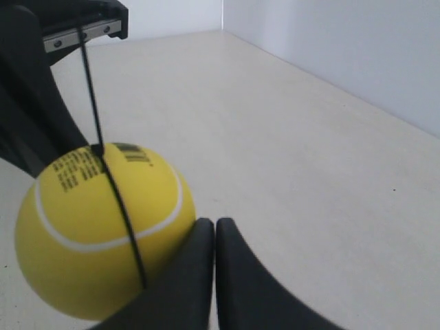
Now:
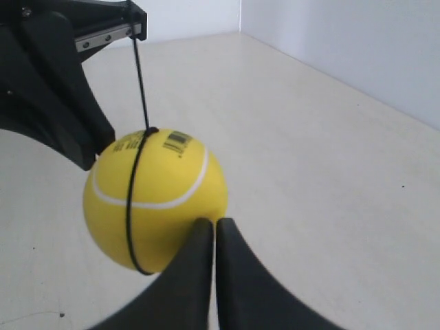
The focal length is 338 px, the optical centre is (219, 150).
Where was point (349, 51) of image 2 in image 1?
[335, 51]
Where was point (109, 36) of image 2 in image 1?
[85, 34]
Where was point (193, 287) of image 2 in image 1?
on the gripper
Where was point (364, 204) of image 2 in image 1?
[357, 209]
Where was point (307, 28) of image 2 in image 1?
[292, 27]
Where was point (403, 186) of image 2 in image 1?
[394, 190]
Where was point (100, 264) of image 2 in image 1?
hidden
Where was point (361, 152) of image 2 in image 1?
[351, 154]
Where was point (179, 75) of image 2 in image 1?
[162, 75]
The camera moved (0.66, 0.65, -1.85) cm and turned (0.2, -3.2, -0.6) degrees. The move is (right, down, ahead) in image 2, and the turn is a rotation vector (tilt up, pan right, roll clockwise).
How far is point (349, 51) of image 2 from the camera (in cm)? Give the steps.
Same point in image 1: (335, 51)
Lens distortion: small
With the camera's turn undone = (335, 51) rotated by (-0.2, 3.2, 0.6) degrees = (357, 52)
Disparity in x = 357 - 349 = 8 px, too small to triangulate
Depth ≈ 58.4 cm
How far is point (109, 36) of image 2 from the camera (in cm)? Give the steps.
Same point in image 1: (85, 34)
Lens distortion: small
With the camera's turn undone = (85, 34) rotated by (-0.2, 3.2, 0.6) degrees = (108, 36)
Disparity in x = 108 - 109 = -1 px, too small to triangulate
Depth ≈ 22.1 cm
